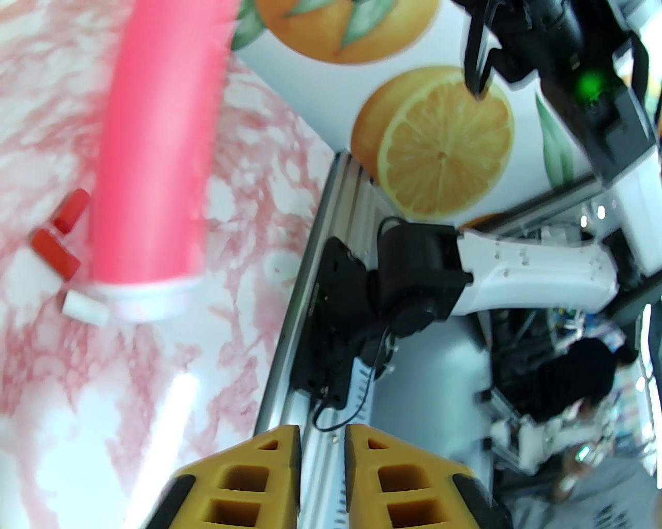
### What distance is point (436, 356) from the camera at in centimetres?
Approximately 54.2 cm.

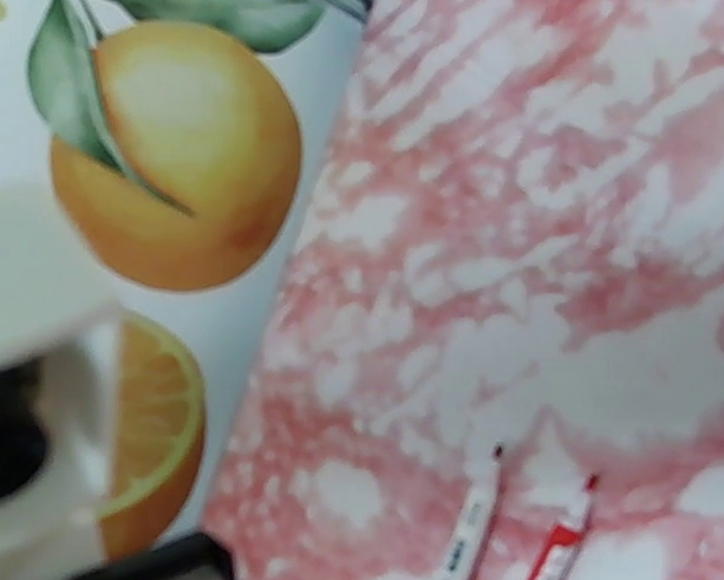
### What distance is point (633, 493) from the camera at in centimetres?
Approximately 33.2 cm.

